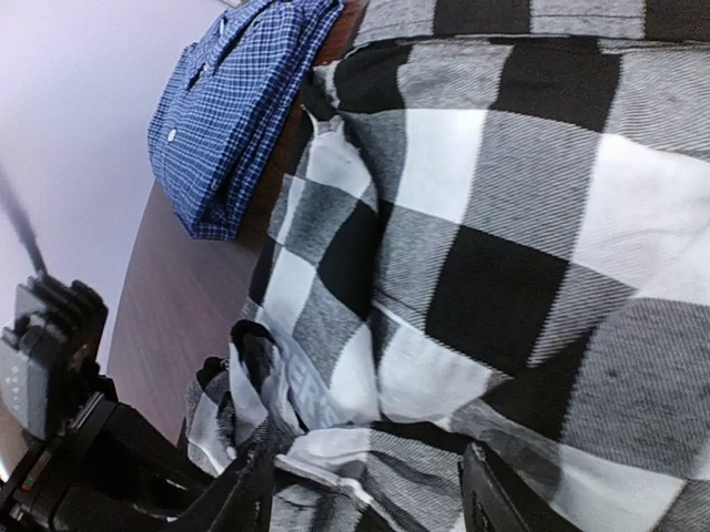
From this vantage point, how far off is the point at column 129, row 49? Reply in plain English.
The distance between the lens and the point at column 129, row 49 is 17.1 in.

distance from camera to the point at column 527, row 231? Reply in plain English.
The z-distance from the camera to the point at column 527, row 231 is 4.2 in.

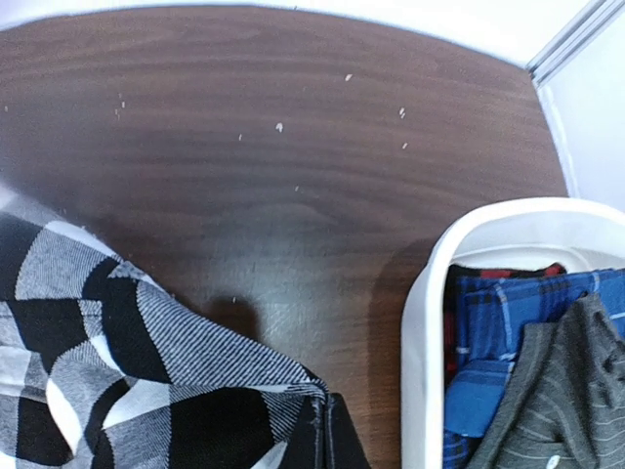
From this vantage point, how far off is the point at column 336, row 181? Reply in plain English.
The distance between the lens and the point at column 336, row 181 is 9.8 in.

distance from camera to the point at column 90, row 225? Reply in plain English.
The z-distance from the camera to the point at column 90, row 225 is 8.0 in.

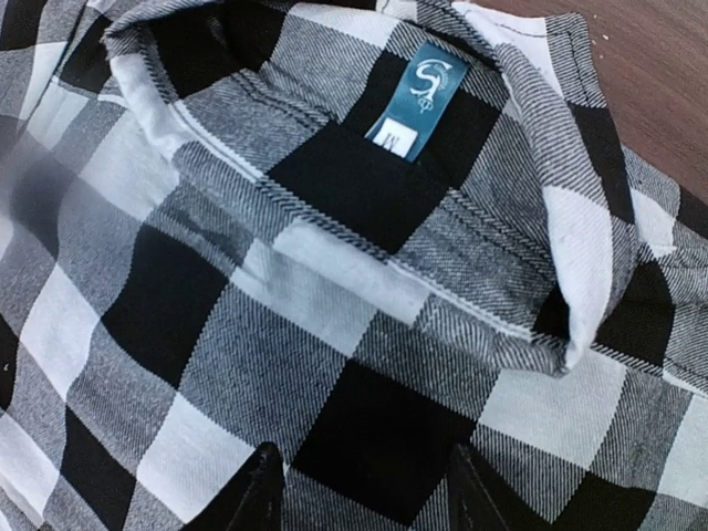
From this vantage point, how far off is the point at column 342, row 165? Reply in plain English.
The distance between the lens and the point at column 342, row 165 is 4.0 in.

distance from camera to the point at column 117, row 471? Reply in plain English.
The z-distance from the camera to the point at column 117, row 471 is 3.8 in.

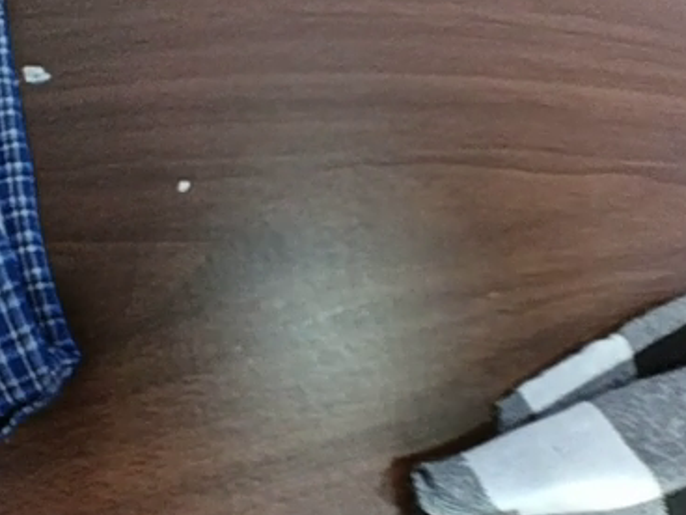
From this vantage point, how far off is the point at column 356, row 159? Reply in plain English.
The distance between the lens and the point at column 356, row 159 is 7.0 in.

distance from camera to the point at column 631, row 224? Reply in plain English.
The z-distance from the camera to the point at column 631, row 224 is 7.8 in.

